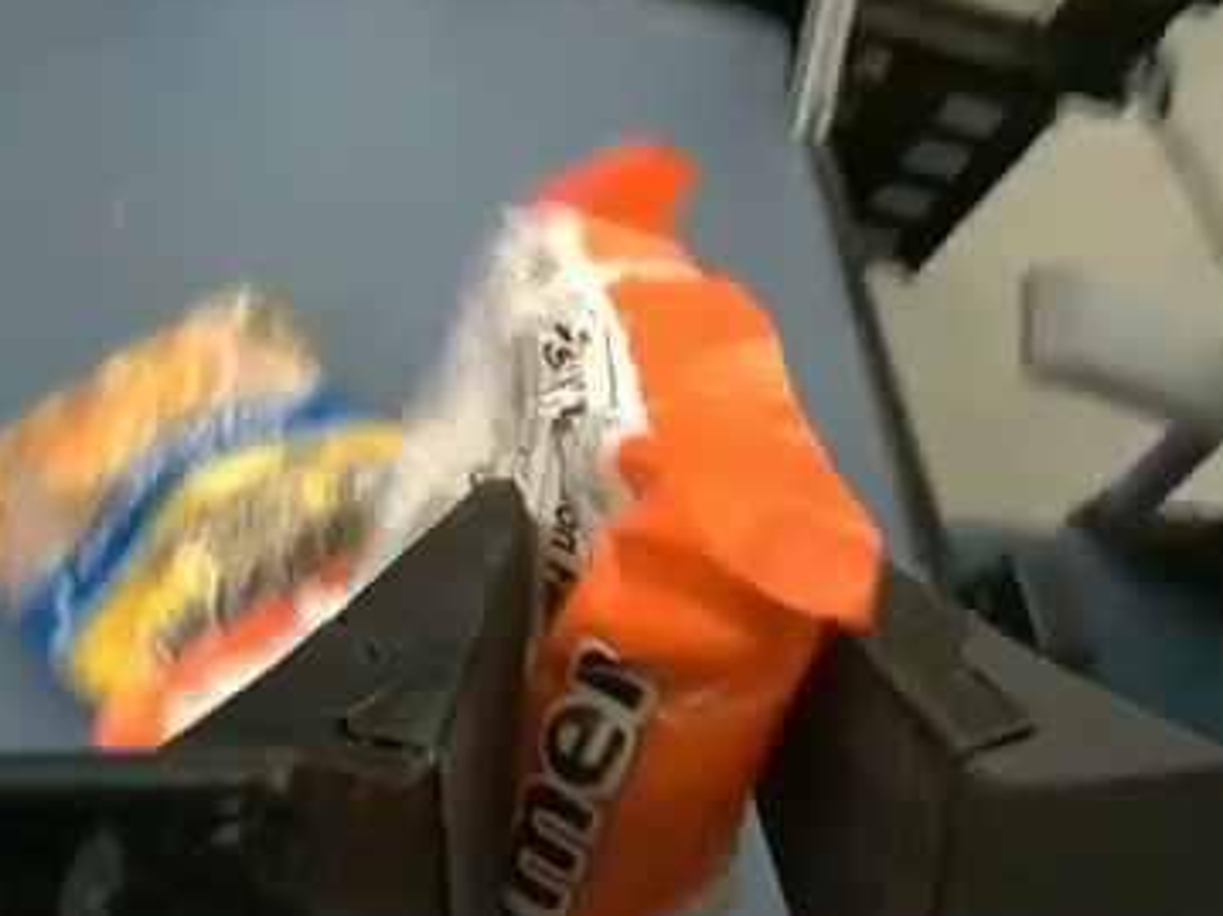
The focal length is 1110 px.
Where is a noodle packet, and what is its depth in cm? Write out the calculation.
Location: (158, 505)
Opposite edges: (20, 621), (342, 398)
Size in the image = √((342 − 20)² + (621 − 398)²) = 392 px
True size ≈ 11.9 cm
Distance from the camera = focal length × true size ÷ size in the image = 1110 × 11.9 ÷ 392 = 33.7 cm
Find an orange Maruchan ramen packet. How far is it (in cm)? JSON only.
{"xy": [614, 386], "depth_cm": 9.1}
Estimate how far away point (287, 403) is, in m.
0.37
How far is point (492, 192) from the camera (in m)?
0.52
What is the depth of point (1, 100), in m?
0.46
